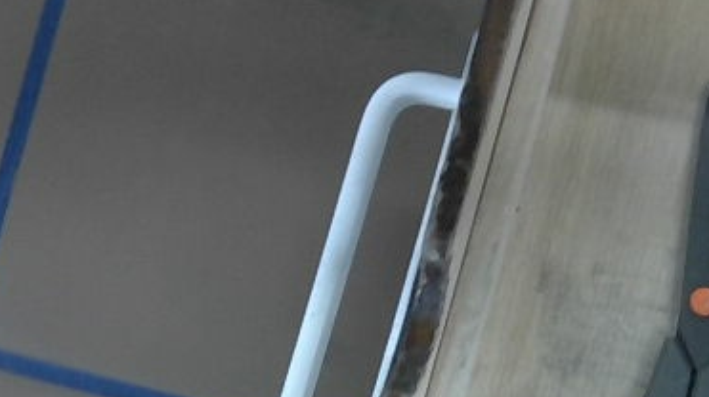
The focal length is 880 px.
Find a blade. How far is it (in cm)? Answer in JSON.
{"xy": [702, 333], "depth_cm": 30.6}
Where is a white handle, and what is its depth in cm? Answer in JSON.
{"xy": [434, 90], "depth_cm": 29.4}
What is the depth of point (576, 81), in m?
0.326
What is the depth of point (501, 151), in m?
0.285
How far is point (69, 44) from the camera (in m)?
0.448
